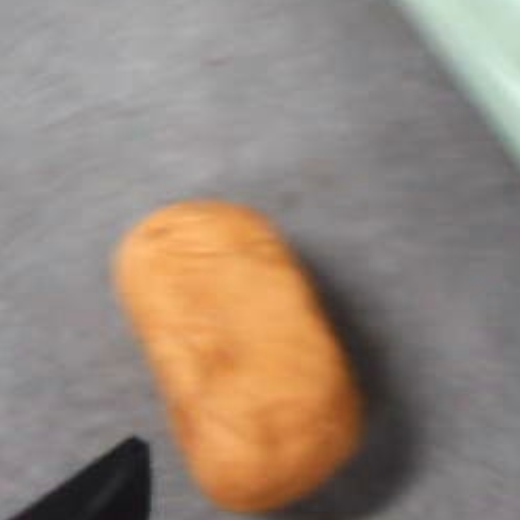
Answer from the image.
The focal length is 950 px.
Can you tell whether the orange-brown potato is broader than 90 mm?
nope
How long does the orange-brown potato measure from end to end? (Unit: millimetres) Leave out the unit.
86
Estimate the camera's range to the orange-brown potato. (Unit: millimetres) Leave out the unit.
234
